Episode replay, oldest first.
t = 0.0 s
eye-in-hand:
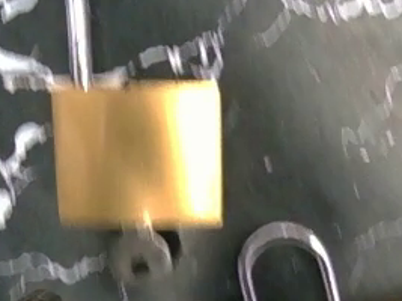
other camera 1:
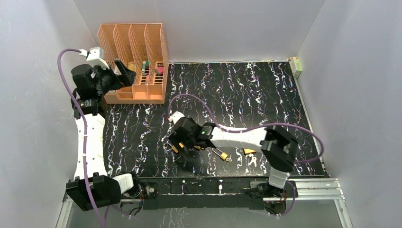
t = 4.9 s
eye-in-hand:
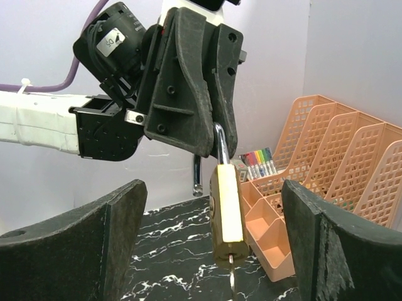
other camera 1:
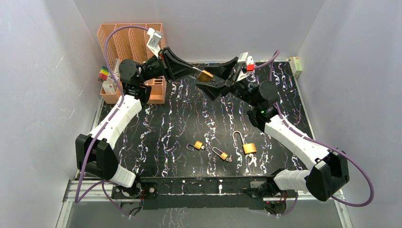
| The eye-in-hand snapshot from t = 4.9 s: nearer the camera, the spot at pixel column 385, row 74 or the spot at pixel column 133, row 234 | spot at pixel column 133, row 234 |
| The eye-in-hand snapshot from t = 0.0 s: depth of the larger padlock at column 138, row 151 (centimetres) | 18.6 |
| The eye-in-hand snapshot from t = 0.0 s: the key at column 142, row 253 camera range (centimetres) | 20.7 |
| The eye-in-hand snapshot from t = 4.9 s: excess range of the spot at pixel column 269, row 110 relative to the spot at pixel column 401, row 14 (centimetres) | 32.3 |
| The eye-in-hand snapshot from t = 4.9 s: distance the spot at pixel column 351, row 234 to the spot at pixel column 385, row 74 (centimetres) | 65.1 |
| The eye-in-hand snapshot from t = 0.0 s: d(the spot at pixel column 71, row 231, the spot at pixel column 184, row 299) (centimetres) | 4.2 |
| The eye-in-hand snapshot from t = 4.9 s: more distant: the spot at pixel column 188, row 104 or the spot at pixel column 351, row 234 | spot at pixel column 188, row 104 |
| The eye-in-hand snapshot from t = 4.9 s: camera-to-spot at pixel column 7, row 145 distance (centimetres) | 66.9 |
